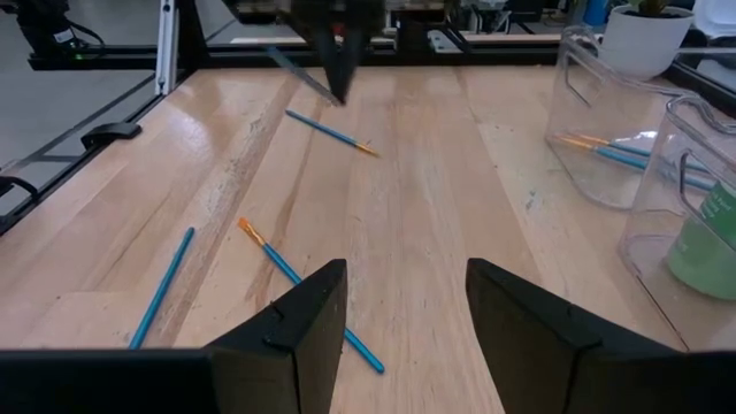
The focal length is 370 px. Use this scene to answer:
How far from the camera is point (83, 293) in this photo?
253 mm

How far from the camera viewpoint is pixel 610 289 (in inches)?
9.71

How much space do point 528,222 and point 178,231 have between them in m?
0.285

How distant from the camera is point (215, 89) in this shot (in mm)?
547

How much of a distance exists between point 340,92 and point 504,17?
84.39 inches

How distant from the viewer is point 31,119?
2512mm

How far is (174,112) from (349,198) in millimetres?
311

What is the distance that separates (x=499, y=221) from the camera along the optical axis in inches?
11.94

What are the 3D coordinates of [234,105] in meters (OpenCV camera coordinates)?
(-0.185, -0.141, 0.500)

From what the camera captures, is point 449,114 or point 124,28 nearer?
point 449,114

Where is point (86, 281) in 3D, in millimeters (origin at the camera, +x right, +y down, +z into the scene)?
(-203, 51, 262)

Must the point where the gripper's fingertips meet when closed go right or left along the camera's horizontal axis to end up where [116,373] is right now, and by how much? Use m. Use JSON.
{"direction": "left", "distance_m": 0.035}

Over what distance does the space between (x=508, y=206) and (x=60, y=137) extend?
285.7 cm

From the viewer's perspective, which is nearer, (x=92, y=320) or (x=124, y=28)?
(x=92, y=320)

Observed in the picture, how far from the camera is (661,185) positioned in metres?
0.236

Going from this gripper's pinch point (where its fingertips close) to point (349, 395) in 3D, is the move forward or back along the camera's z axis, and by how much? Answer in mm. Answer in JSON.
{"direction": "forward", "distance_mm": 87}

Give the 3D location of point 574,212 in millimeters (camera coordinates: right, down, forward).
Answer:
(171, 2, 310)

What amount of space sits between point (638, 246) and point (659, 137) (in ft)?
0.285

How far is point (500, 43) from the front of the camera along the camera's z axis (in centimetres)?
63.7

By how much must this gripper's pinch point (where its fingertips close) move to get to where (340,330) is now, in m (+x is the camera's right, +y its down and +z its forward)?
(-0.018, 0.012, -0.016)

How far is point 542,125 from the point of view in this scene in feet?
1.422

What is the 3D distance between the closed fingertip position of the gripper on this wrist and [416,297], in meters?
0.143

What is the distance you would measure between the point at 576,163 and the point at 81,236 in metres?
0.448

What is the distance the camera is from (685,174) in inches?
8.44

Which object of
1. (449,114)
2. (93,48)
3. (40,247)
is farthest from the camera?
(93,48)

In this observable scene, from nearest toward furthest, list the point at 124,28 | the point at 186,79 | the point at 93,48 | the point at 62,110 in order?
the point at 186,79 → the point at 93,48 → the point at 62,110 → the point at 124,28

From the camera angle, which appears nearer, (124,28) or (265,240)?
(265,240)
